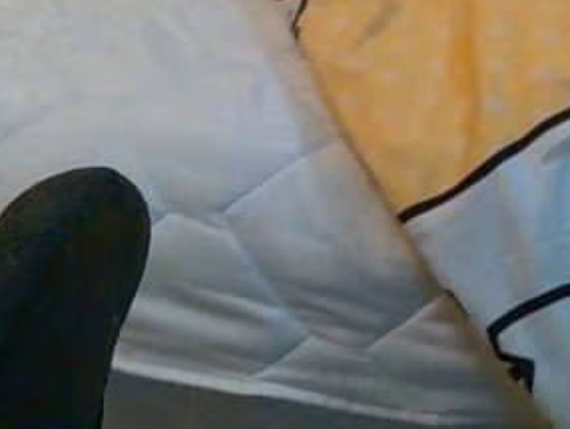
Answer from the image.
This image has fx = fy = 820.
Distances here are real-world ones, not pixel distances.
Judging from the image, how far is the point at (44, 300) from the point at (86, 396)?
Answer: 1.5 centimetres
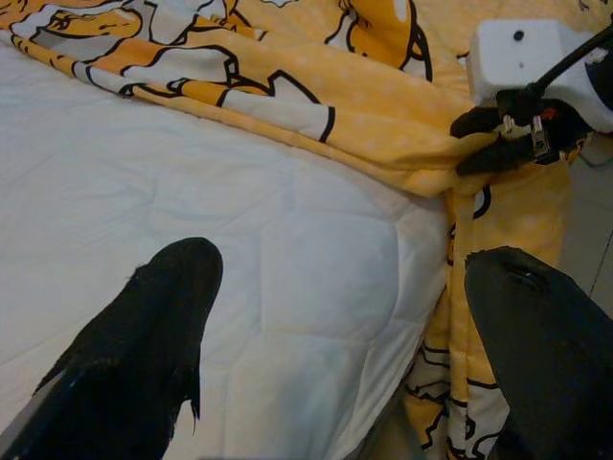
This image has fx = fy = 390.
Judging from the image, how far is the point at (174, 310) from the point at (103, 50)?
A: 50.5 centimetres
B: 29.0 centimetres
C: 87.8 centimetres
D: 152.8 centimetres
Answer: A
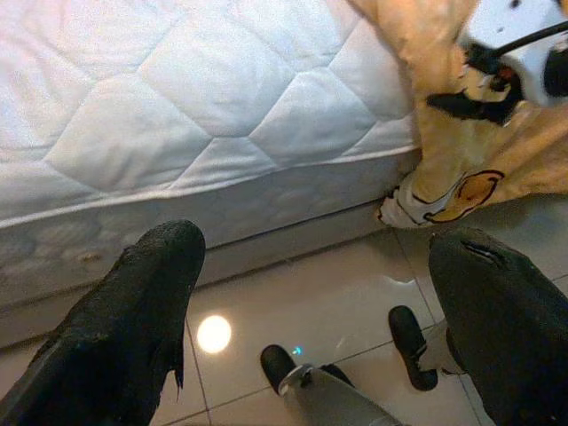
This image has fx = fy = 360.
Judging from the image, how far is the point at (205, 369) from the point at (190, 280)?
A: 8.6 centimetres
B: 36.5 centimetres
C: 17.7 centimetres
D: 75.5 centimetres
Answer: D
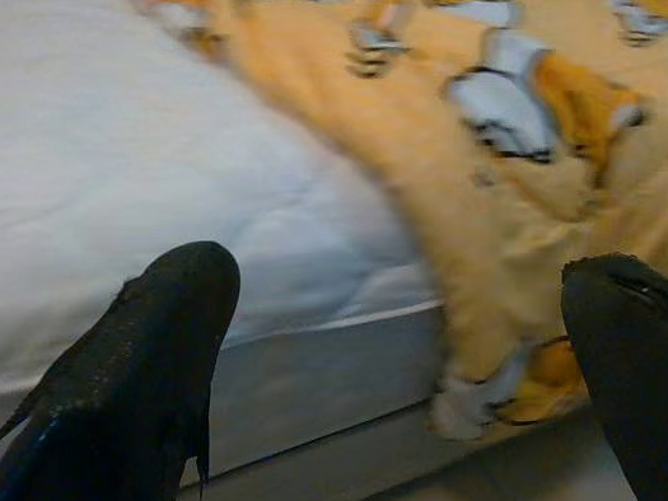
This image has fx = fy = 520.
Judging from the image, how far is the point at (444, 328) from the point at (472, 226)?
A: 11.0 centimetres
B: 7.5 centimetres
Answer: A
